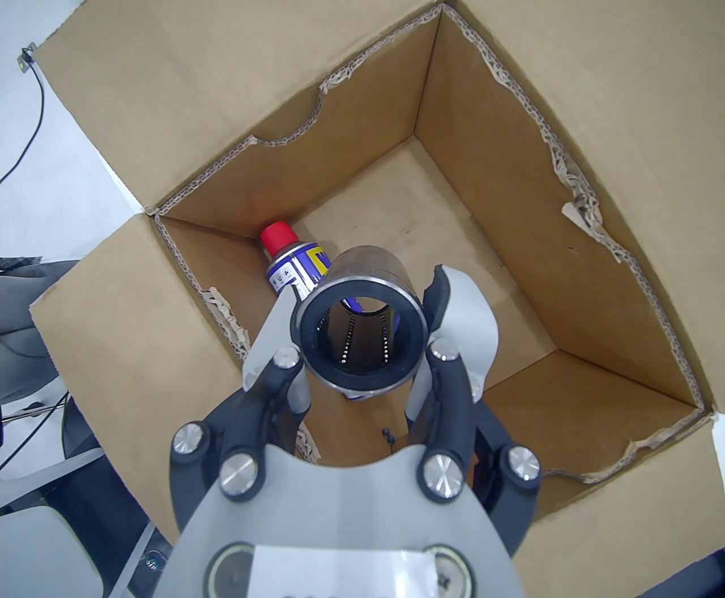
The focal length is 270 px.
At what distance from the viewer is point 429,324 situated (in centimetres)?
9.3

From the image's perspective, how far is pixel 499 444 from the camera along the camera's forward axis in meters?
0.07

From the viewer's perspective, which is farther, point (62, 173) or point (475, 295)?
point (62, 173)

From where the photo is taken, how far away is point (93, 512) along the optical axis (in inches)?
19.13

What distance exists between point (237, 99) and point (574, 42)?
0.19 meters

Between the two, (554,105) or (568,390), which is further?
(568,390)

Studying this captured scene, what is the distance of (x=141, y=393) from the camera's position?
0.17m

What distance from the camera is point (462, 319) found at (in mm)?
87

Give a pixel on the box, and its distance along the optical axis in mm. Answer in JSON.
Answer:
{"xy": [480, 141], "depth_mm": 199}

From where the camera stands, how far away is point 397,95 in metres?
0.21

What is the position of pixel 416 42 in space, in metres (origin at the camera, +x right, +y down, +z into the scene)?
(0.041, -0.159, 0.162)

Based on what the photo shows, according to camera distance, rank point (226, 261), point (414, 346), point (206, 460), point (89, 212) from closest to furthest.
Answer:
point (206, 460)
point (414, 346)
point (226, 261)
point (89, 212)

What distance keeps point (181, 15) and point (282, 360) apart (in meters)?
0.20

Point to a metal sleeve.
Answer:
[370,261]

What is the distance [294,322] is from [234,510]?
5.9 centimetres

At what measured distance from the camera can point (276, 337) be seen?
3.80 inches

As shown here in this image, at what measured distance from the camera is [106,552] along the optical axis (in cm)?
45.8

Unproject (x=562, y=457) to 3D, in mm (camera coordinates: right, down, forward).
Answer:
(148, 118, 178)

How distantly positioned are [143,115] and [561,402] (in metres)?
0.38
